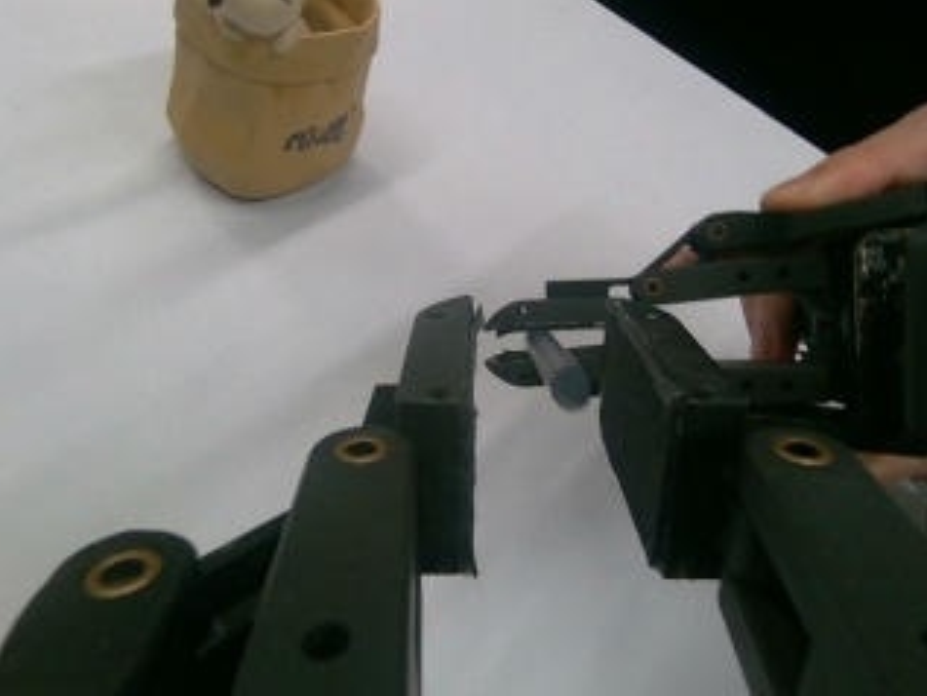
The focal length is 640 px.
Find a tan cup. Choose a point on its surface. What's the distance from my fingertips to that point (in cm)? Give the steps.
Where the fingertips would meet: pixel (533, 356), depth ≈ 11.2 cm
Tan cup: pixel (273, 106), depth ≈ 24.6 cm
Ahead = object depth - fingertip depth = 24.6 - 11.2 = 13.4 cm
Right of the fingertips ≈ -8.9 cm
Down from the fingertips ≈ -9.5 cm
Distance = √(ahead² + right² + down²) = √(13.4² + (-8.9)² + (-9.5)²) = 18.7 cm
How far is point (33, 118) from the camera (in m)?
0.272
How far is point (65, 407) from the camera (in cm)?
20.8
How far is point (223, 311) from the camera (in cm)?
24.6
